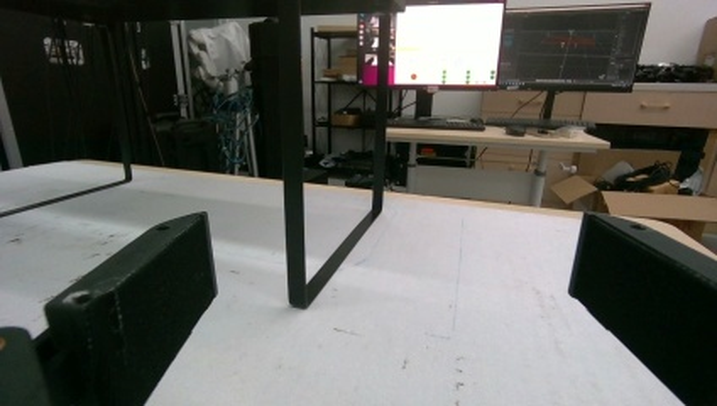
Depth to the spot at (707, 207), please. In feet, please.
Relative to the camera, the spot at (707, 207) sits at a depth of 5.0 ft.
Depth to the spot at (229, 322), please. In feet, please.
Relative to the camera, the spot at (229, 322) sits at a depth of 0.7 ft.
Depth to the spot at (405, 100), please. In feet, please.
Relative to the camera, the spot at (405, 100) sits at a depth of 10.2 ft.
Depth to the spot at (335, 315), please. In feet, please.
Relative to the camera, the spot at (335, 315) sits at a depth of 0.7 ft.
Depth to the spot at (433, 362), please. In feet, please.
Relative to the camera, the spot at (433, 362) sits at a depth of 0.6 ft.
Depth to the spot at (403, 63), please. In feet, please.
Relative to the camera, the spot at (403, 63) sits at a depth of 5.2 ft.
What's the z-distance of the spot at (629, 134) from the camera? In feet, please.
The depth at the spot at (629, 134) is 6.6 ft.
